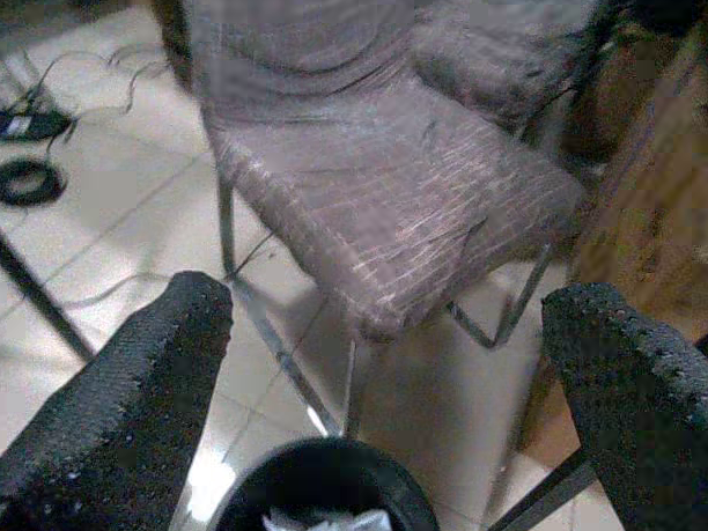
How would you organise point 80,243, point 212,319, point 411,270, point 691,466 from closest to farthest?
point 691,466 → point 212,319 → point 411,270 → point 80,243

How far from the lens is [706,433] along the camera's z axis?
0.060m

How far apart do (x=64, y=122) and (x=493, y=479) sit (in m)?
1.398

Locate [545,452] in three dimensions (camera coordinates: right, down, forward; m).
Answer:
(0.313, 0.306, 0.765)

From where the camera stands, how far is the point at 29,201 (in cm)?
111.2

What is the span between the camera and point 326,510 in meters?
0.624

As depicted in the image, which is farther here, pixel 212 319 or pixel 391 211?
pixel 391 211

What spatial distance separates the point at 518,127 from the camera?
2.750 feet

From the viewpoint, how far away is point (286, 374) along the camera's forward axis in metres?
0.877

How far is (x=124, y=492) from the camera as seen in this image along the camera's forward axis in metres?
0.061

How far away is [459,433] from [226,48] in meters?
0.714

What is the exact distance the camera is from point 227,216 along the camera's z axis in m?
0.847

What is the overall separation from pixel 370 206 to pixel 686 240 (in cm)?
32.5

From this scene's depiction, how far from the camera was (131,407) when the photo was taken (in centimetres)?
6.1

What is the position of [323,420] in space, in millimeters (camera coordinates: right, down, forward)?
(-53, 271, 823)

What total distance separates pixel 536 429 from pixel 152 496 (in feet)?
2.608

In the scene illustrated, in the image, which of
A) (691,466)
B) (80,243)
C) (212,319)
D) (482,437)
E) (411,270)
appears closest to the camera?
(691,466)

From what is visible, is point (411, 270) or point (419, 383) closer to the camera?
point (411, 270)

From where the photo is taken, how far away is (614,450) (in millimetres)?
78

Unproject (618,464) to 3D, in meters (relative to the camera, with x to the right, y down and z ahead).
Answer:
(0.044, 0.033, 0.077)

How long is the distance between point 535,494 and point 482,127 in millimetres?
490

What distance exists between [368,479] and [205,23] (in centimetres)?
60.4

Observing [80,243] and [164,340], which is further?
[80,243]
